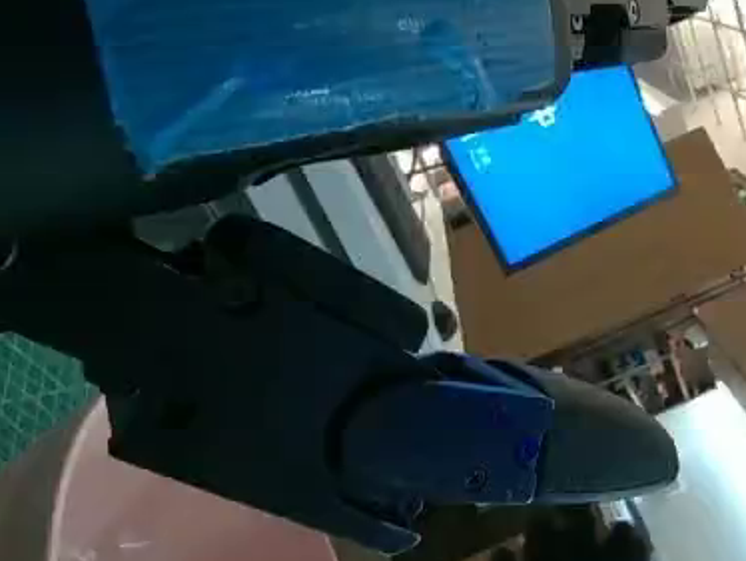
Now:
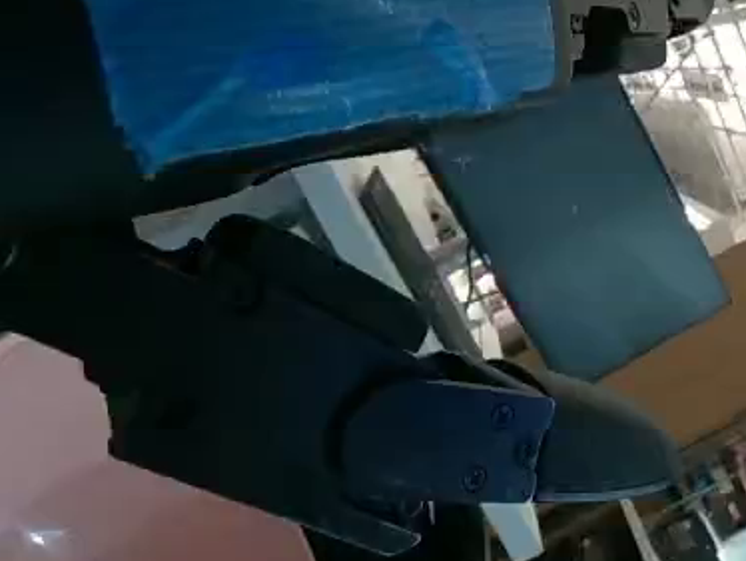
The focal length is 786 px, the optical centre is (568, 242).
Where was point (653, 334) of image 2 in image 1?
[599, 220]
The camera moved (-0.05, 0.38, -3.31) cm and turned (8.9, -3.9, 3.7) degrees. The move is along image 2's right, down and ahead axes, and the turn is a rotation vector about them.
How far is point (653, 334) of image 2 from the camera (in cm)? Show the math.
Same point in image 1: (599, 220)
Lens distortion: small
With the camera's turn undone = (599, 220) rotated by (-8.9, 3.9, -3.7) degrees = (656, 339)
Shift in y = 339 - 334 = 5 px, too small to triangulate
Depth by eye ≈ 141.1 cm
